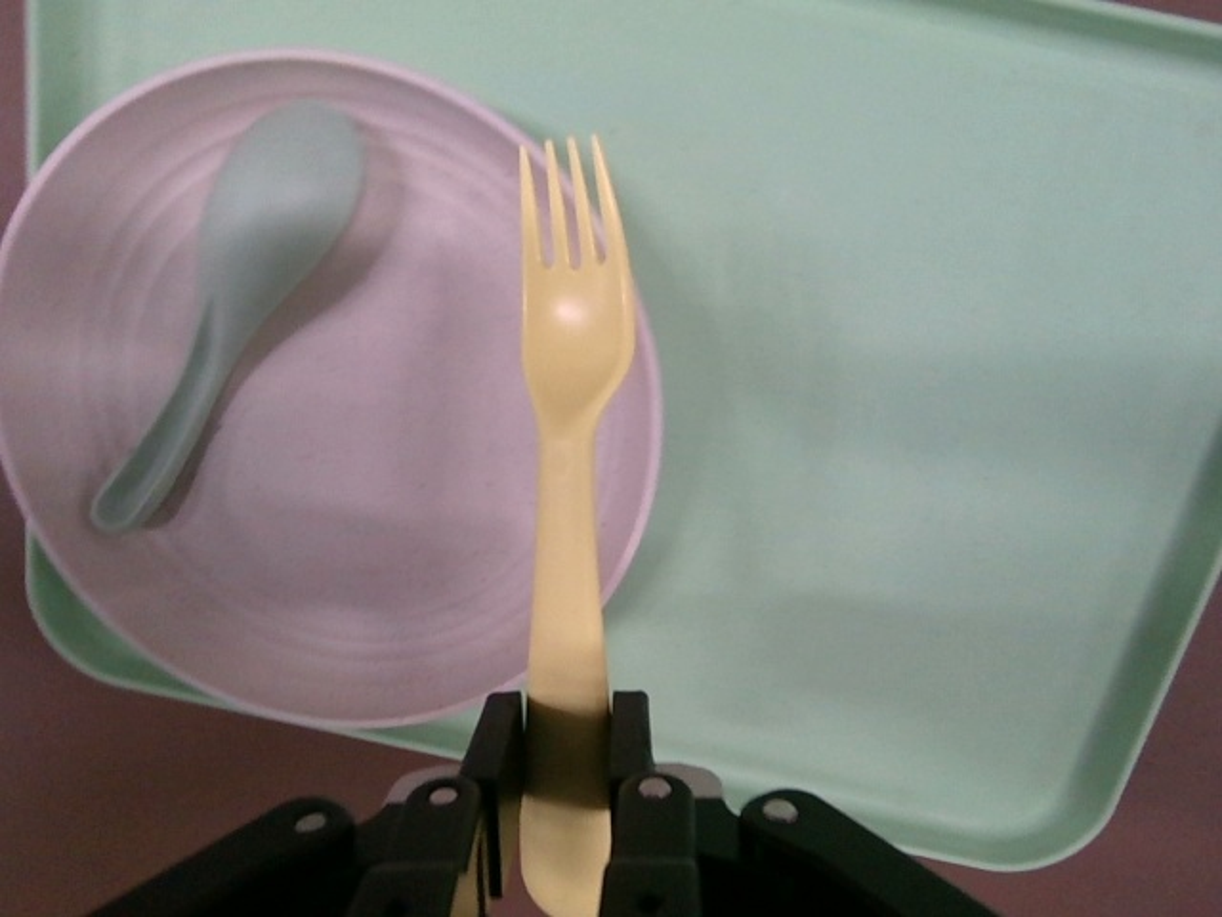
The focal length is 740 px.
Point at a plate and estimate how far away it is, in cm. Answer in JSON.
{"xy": [333, 572], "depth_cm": 24.9}
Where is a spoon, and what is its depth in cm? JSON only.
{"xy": [281, 201], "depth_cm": 20.3}
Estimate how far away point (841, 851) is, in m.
0.099
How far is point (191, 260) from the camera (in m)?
0.222
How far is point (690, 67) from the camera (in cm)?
21.0
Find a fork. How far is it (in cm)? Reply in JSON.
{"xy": [579, 304], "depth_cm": 15.3}
